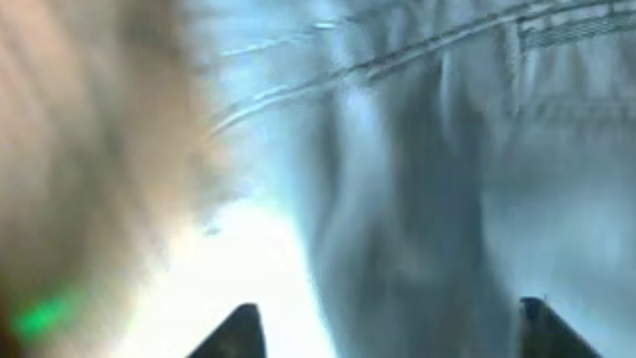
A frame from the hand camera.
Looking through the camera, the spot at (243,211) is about 0.256 m away.
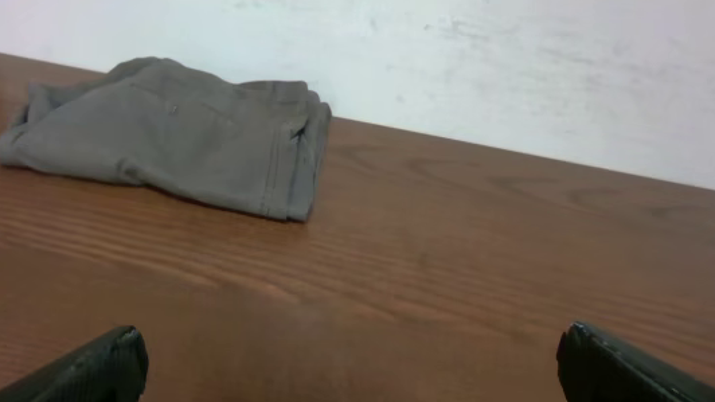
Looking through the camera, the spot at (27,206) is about 0.356 m away.
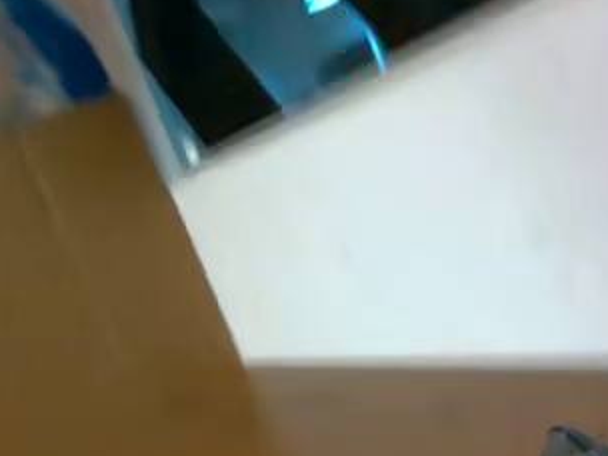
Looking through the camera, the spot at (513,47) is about 0.647 m away.
